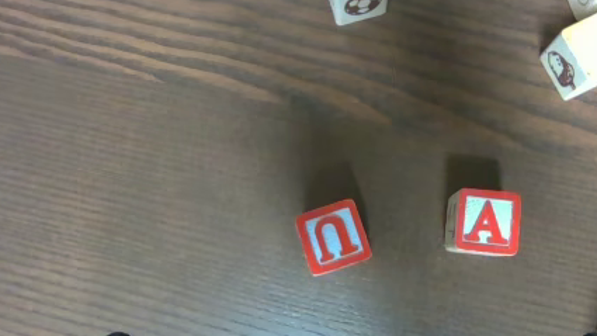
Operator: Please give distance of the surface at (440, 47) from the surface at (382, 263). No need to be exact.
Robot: 5 inches
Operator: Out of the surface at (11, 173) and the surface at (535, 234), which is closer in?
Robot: The surface at (535, 234)
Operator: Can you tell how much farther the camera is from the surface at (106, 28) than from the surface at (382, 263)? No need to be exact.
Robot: 2 inches
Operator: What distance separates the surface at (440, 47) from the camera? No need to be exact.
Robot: 10 inches
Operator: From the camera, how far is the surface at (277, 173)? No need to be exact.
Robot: 10 inches
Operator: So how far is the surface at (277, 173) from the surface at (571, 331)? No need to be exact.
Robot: 7 inches
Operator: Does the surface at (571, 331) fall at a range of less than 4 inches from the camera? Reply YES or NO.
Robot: NO
